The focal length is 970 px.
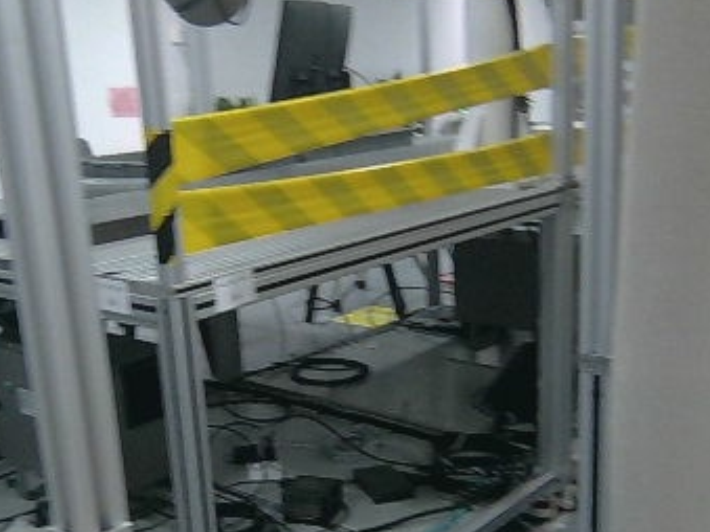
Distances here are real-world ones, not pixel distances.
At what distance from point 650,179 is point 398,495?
5.150ft

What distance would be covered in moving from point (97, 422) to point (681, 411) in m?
0.593

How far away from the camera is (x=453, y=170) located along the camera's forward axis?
6.528ft

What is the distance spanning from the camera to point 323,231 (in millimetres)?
1746

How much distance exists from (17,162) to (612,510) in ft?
2.306

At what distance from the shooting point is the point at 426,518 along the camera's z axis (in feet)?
7.173

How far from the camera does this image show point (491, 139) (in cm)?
230.7

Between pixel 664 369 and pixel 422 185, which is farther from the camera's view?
pixel 422 185

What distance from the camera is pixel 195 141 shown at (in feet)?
4.706

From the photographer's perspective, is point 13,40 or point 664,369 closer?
point 13,40

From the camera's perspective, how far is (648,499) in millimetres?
919

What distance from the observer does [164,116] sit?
134.7cm

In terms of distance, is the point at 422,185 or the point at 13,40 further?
the point at 422,185

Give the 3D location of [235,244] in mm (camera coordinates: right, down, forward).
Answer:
(-201, -37, 1640)

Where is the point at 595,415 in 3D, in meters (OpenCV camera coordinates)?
(0.242, 0.152, 0.989)

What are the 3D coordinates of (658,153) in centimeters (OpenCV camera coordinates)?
(26.2, -9.6, 87.5)

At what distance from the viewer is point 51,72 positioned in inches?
17.94

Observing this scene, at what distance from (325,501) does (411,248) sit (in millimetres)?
703

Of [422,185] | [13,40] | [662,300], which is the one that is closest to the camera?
[13,40]

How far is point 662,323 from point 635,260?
6.2 cm

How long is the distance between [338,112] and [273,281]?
332 mm

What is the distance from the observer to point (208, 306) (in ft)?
4.743

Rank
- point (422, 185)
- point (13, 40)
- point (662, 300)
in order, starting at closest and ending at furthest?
1. point (13, 40)
2. point (662, 300)
3. point (422, 185)
